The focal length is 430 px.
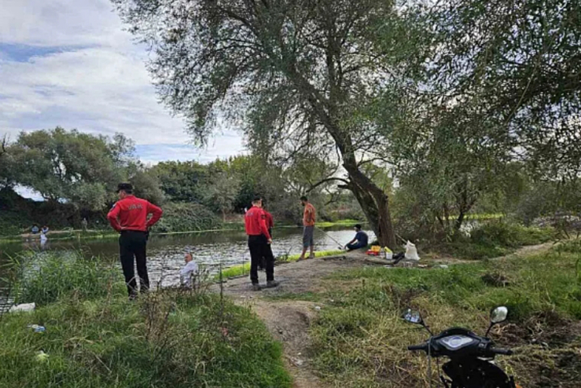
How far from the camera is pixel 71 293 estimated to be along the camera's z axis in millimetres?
5418

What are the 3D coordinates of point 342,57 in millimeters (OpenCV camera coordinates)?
(1336, -3482, 10953)

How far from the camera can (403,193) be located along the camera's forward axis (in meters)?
9.24

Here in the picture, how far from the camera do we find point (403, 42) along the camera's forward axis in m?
4.28

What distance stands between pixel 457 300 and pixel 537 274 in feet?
9.10

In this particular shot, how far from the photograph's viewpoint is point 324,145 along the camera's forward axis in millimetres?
12703

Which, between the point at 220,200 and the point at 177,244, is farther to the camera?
the point at 220,200

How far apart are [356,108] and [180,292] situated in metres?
5.34

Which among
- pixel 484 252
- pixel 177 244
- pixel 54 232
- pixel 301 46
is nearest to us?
pixel 301 46

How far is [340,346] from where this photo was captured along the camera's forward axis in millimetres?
4930

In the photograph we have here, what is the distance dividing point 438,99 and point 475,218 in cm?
1261

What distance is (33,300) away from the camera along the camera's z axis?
19.4 feet

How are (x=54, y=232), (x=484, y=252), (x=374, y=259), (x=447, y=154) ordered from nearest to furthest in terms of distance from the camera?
(x=447, y=154) < (x=374, y=259) < (x=484, y=252) < (x=54, y=232)

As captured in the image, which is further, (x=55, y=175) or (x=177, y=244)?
(x=55, y=175)

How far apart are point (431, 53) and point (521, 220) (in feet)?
9.25

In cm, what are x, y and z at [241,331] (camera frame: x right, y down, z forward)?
(-53, 148, 462)

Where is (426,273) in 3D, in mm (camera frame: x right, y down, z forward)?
(2729, 1602, 8609)

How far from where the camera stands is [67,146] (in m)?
35.8

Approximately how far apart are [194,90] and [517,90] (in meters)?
9.30

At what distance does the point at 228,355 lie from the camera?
4.17 meters

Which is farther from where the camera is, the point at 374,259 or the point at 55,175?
the point at 55,175

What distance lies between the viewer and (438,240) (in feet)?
47.6

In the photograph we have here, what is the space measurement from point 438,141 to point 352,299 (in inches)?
137
